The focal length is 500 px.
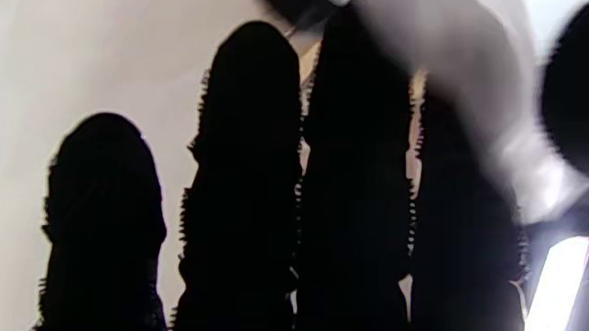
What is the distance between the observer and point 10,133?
1.933 feet

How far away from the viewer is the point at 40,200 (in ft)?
1.98

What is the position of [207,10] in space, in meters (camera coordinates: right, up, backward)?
(-0.120, 0.219, -0.711)

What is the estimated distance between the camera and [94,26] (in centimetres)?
63.7

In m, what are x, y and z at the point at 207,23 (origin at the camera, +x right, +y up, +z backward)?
(-0.120, 0.201, -0.710)

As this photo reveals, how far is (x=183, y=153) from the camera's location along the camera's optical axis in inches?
27.02

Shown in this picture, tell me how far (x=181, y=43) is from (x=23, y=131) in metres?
0.22

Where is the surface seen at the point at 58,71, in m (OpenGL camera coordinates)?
(-0.276, 0.112, -0.615)

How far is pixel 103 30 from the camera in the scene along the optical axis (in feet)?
2.10

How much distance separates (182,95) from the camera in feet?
2.26

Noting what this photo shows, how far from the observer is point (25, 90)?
0.60 meters

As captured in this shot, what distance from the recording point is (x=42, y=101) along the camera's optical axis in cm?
60.6

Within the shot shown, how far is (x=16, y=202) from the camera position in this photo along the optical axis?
0.59 meters
